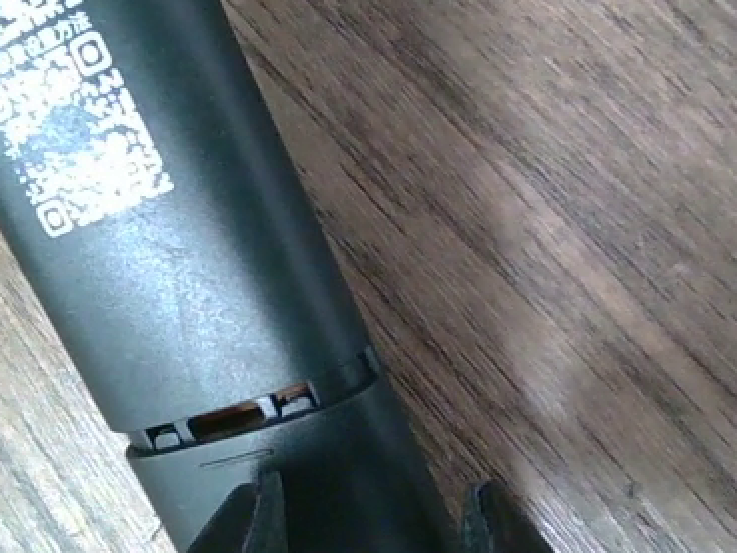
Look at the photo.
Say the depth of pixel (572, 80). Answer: 102 millimeters
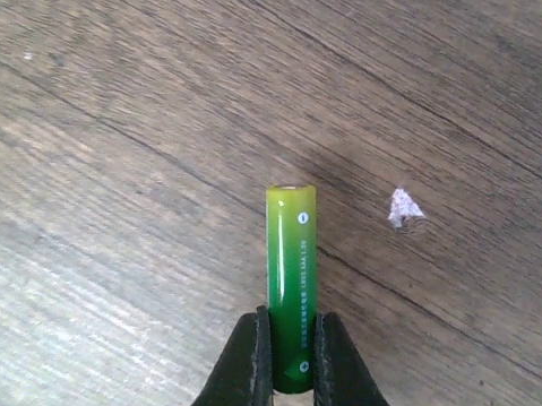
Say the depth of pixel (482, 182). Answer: 94 millimeters
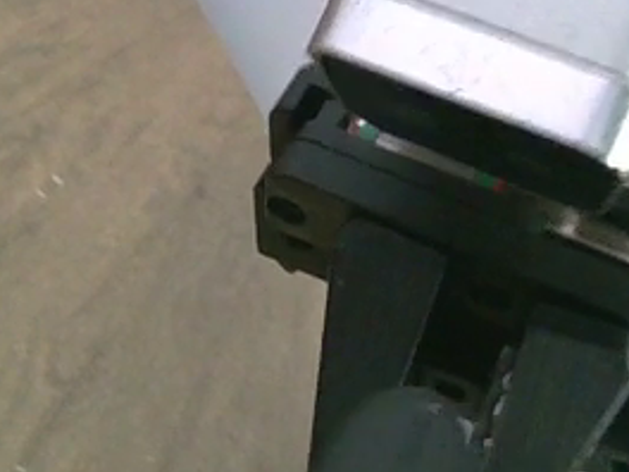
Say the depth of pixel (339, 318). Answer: 155 millimeters
